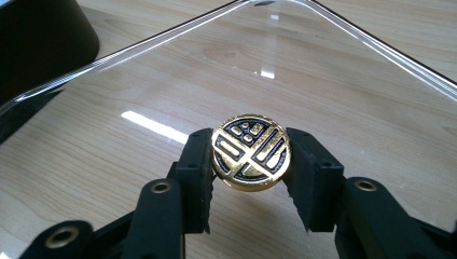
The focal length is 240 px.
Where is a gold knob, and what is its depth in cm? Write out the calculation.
Location: (250, 151)
Opposite edges: (249, 114), (254, 191)
Span in pixels = sqrt((254 - 249)**2 + (191 - 114)**2) = 77 px
Physical span ~ 3.1 cm
Distance from the camera = focal length * physical span / span in pixels = 240 * 3.1 / 77 = 9.7 cm
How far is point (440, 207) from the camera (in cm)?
12.7
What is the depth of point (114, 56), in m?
0.203
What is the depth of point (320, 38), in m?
0.201
